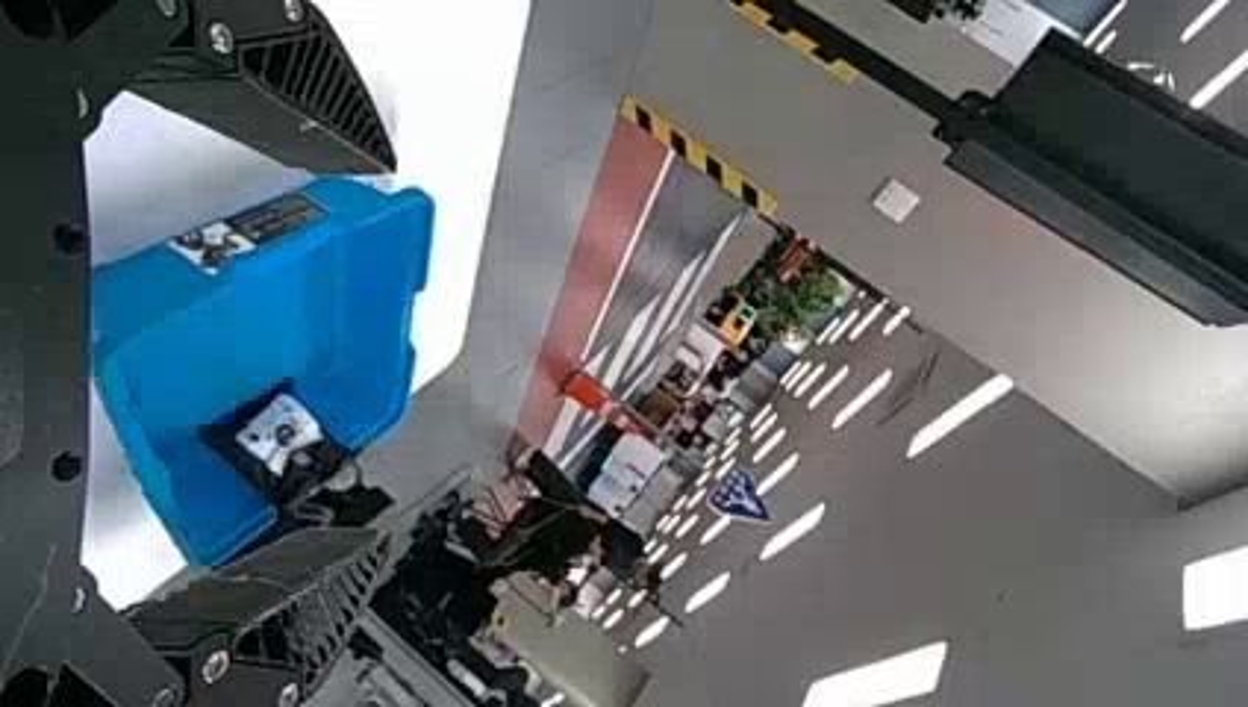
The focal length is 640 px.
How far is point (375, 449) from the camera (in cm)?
296.8
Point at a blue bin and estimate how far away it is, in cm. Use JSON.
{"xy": [292, 316], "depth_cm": 55.0}
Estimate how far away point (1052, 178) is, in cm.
134.2
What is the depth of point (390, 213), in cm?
43.7
